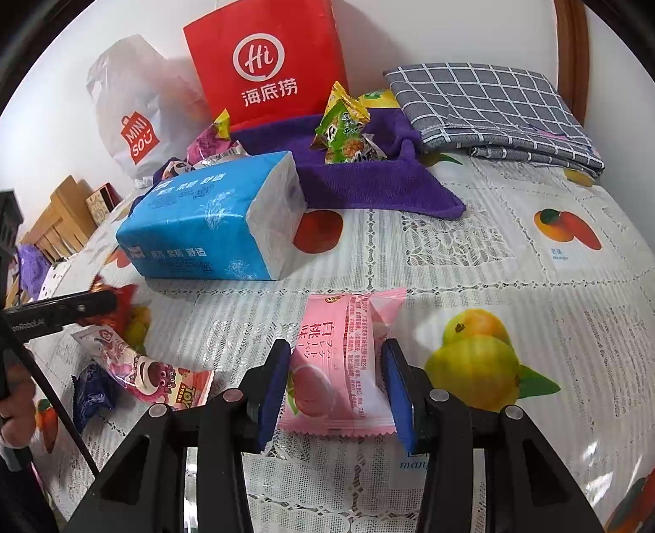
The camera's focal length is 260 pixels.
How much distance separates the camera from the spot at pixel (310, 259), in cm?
17.9 centimetres
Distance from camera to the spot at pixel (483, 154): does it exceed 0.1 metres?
Yes
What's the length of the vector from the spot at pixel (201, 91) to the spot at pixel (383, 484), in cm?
61.0 centimetres
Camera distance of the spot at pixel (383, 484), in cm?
7.6 centimetres
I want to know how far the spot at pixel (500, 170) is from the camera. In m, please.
0.228 metres
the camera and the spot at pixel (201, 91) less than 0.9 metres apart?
Yes
